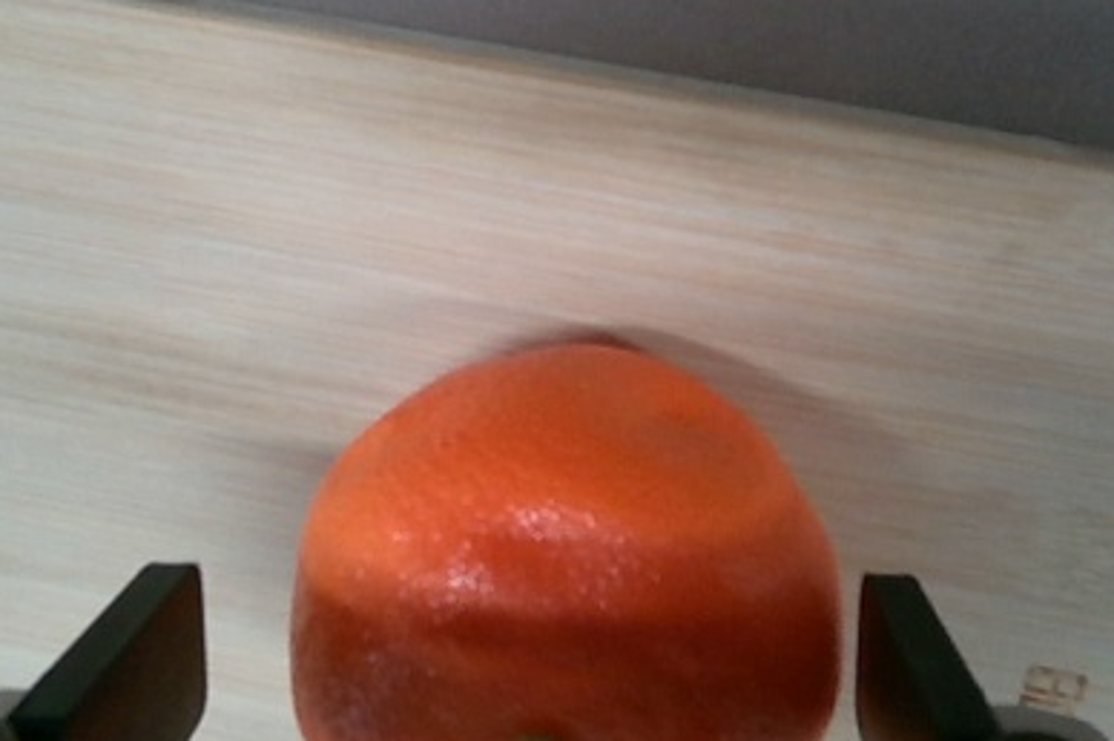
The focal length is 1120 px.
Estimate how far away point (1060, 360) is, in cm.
16.9
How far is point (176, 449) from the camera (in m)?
0.19
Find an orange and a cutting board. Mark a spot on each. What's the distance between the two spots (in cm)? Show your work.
Orange: at (569, 613), depth ≈ 12.9 cm
Cutting board: at (538, 234), depth ≈ 17.2 cm
Gap in the image plane ≈ 4.4 cm
Depth gap = 17.2 - 12.9 = 4.3 cm
Straight-line distance = √(gap in the image plane² + depth gap²) = √(4.4² + 4.3²) = 6.2 cm
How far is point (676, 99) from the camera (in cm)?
16.5
